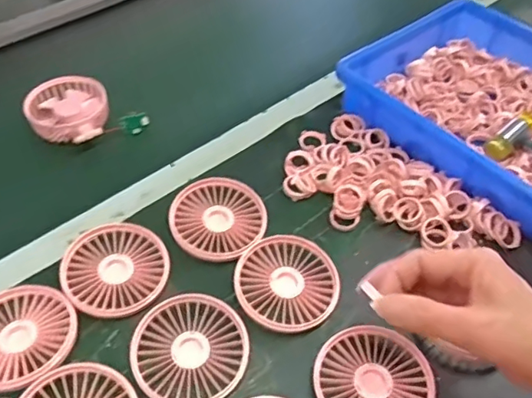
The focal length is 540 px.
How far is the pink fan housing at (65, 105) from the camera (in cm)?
62.3
